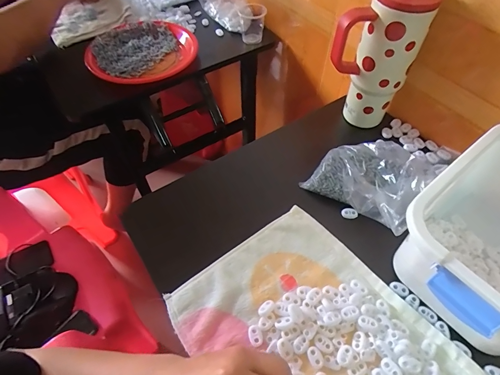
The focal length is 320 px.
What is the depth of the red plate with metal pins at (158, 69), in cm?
69.0
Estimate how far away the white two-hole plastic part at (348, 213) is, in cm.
46.0
